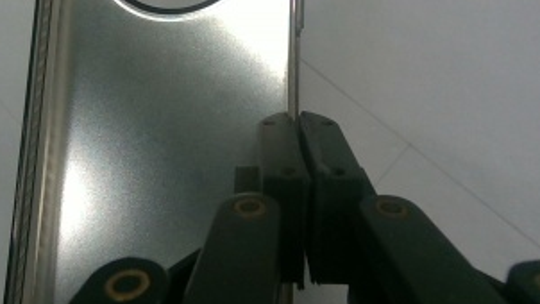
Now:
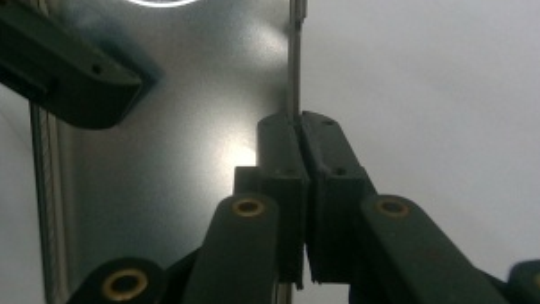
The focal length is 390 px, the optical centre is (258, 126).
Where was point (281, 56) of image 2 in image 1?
moved
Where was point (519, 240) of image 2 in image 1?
[499, 22]
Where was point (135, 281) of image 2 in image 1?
on the gripper
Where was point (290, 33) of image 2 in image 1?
moved
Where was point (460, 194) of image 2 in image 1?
out of view
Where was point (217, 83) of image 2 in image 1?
moved
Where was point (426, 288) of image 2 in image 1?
on the gripper
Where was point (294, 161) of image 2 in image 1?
on the gripper
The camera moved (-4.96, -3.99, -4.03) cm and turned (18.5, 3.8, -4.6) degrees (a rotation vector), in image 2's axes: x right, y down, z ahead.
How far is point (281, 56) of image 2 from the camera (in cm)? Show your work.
Match in image 1: it moved, so can't triangulate
Estimated depth ≈ 10.2 cm
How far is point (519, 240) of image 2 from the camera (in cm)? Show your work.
Match in image 1: (499, 22)
Lens distortion: small
With the camera's turn undone = (499, 22) rotated by (-18.5, -3.8, 4.6) degrees = (461, 169)
Shift in y = 169 - 240 = -71 px
Pixels from centre = 169 - 126 = 43 px
Depth = (focal length * move down - pixels from centre * move ahead) / shift = (390 * (-3.99) - 43 * (-4.03)) / (-71) = (-1556.1 - (-173.29)) / (-71) = -1382.81 / (-71) = 19.5 cm
